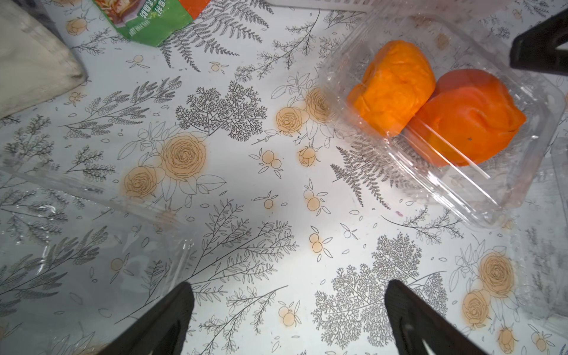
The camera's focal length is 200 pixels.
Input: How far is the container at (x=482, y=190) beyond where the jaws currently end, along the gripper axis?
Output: 124 millimeters
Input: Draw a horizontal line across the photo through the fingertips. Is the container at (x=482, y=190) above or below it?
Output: Above
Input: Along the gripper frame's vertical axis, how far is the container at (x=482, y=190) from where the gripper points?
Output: Down 22 millimeters
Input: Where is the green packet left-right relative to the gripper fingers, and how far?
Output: Left 140 millimeters
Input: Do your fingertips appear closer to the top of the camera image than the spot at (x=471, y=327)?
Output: Yes
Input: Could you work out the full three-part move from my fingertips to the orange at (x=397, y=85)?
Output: Right 87 millimeters, then up 77 millimeters, then forward 107 millimeters
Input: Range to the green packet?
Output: 195 millimeters
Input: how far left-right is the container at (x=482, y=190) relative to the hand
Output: Right 211 millimeters
